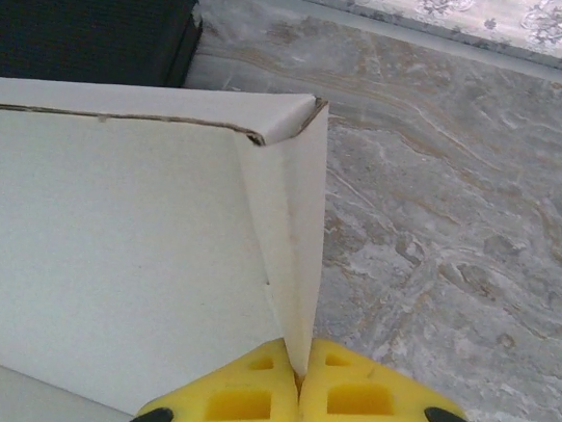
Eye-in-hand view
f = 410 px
Calculate the distance from the spot at (365, 19) to the spot at (384, 326). Answer in millimeters.
Answer: Just about 314mm.
quick check: the spot at (384, 326) or the spot at (417, 74) closer to cam?
Answer: The spot at (384, 326).
Give me the depth of the spot at (380, 209). Answer in millimeters.
Answer: Depth: 359mm.
